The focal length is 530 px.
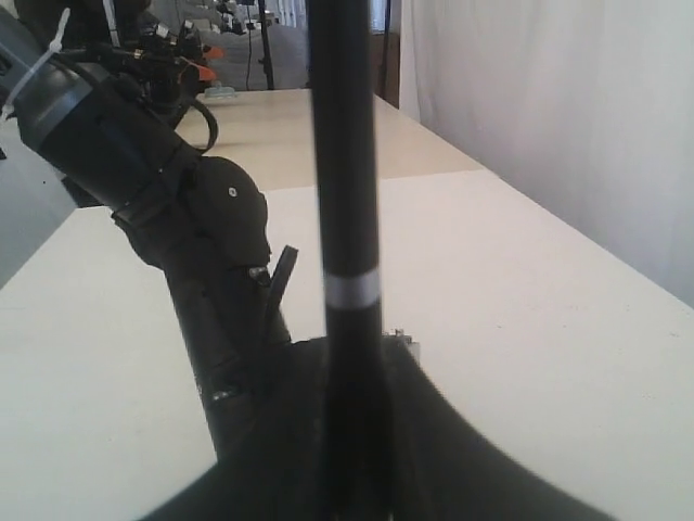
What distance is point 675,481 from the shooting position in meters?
0.371

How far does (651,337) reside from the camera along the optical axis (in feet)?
1.764

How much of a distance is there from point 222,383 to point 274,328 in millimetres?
38

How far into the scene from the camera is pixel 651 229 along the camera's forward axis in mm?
701

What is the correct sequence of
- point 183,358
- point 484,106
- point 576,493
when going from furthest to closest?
point 484,106
point 183,358
point 576,493

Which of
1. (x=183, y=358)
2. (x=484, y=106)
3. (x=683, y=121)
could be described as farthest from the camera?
(x=484, y=106)

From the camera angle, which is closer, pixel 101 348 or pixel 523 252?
pixel 101 348

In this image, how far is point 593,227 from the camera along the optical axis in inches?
32.43

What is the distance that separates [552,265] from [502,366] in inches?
9.67

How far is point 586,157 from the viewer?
2.704 ft

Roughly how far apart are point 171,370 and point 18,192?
1022 millimetres

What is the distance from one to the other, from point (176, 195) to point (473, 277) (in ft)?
1.462

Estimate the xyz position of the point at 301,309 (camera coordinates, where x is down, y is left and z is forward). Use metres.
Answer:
(0.080, 0.048, 0.582)

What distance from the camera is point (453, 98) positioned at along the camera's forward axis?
1330 mm

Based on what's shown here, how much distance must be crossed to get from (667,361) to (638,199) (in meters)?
0.290

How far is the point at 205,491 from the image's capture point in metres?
0.069

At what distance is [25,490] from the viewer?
36.0 cm

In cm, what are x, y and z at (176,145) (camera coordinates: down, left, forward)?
(-5.0, 9.4, 29.6)

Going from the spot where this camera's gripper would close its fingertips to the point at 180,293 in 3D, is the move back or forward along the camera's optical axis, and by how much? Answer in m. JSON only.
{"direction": "forward", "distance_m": 0.173}

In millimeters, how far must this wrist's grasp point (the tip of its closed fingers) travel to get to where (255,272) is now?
184

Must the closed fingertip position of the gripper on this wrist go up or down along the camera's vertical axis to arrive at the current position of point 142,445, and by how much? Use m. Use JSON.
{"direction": "down", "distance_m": 0.122}

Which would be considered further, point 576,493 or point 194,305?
point 576,493

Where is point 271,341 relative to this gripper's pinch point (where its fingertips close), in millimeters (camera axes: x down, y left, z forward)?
(23, 39, 162)

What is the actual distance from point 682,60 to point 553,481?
1.678 ft

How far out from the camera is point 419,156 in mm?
1173

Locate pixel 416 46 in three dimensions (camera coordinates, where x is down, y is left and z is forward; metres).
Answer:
(-0.567, -0.210, 1.597)

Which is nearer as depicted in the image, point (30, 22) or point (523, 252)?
point (30, 22)
